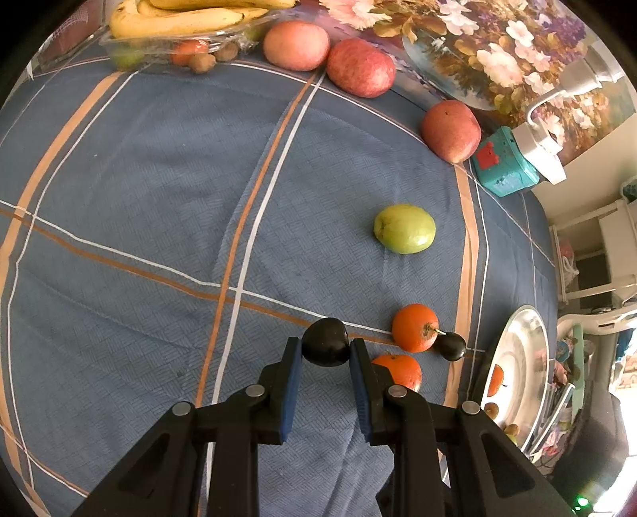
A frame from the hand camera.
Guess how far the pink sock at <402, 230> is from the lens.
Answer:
I don't see any pink sock in this image.
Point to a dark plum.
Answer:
<325, 347>
